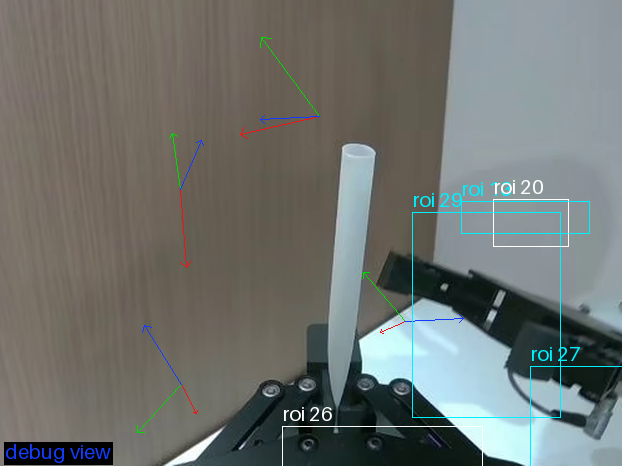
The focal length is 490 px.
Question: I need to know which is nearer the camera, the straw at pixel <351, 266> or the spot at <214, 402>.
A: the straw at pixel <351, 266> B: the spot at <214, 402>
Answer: A

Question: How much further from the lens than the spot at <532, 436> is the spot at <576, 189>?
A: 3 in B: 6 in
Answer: B

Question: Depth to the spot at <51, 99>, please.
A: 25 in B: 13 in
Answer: B

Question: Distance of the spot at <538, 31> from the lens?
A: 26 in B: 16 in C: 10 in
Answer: A

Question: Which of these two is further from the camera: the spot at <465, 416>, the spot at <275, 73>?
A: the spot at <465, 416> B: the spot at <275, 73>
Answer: A

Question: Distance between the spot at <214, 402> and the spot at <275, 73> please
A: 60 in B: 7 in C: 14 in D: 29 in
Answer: C

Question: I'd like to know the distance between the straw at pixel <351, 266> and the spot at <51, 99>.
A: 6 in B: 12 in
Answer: B

